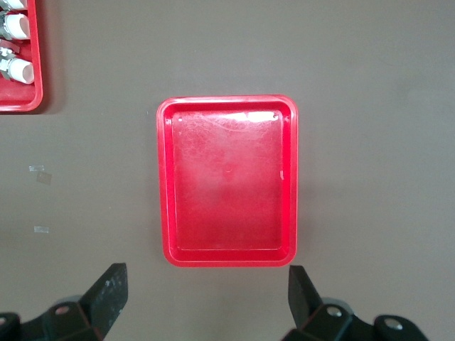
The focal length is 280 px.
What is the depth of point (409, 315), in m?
0.58
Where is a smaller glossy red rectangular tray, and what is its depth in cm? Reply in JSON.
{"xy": [228, 147], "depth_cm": 54.8}
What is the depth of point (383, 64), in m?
0.52
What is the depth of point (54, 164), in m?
0.56
